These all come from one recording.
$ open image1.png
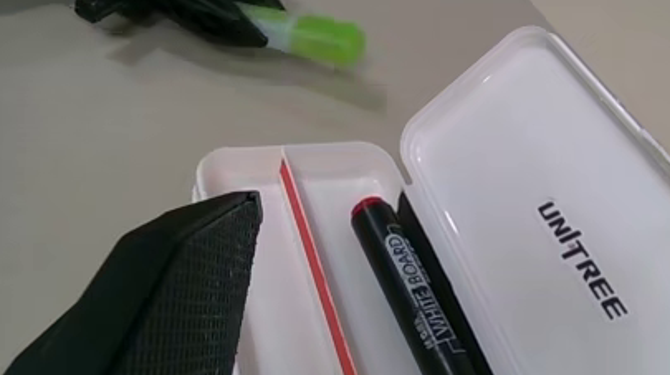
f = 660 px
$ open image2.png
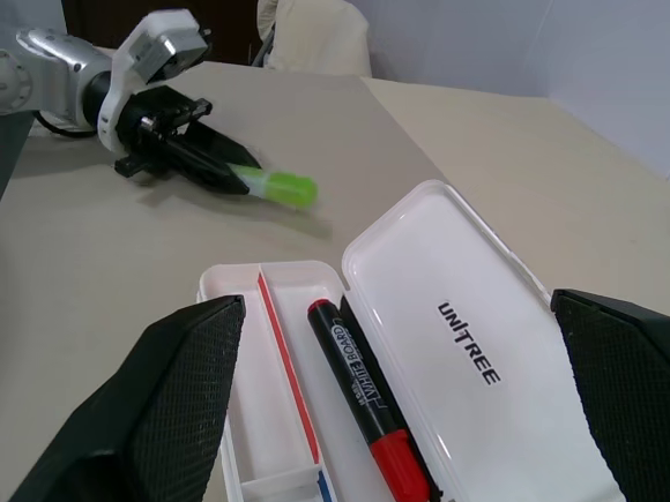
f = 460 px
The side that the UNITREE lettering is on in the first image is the right.
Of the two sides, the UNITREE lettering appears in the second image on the right.
